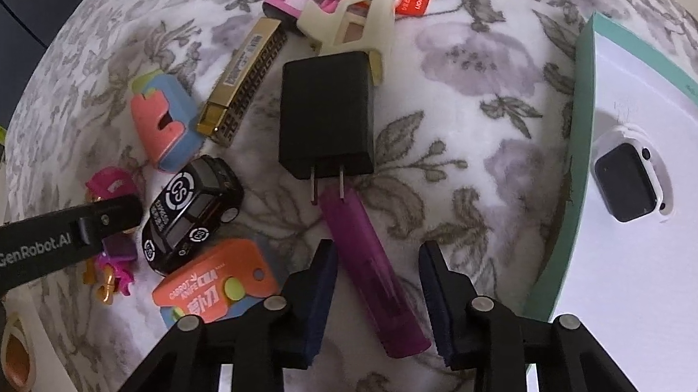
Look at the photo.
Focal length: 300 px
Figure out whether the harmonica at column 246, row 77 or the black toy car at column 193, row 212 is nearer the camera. The black toy car.
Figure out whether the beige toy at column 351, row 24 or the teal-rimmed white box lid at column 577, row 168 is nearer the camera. The teal-rimmed white box lid.
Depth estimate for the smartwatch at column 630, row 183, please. 10.1cm.
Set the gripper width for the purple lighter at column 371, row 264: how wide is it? 1.8cm.
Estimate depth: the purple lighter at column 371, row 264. 11.8cm.
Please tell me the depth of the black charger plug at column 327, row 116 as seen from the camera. 12.1cm.
